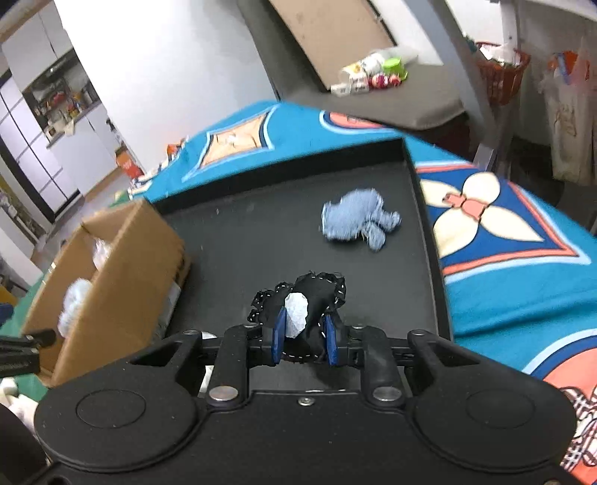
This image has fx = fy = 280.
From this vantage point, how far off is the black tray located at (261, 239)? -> 28.5 centimetres.
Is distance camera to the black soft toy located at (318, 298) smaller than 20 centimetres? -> Yes.
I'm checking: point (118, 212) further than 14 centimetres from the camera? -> Yes.
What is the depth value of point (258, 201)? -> 32.9 centimetres.
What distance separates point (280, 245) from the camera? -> 27.0 centimetres.
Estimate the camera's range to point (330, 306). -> 12.5 centimetres.
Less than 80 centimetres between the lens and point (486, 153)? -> Yes.
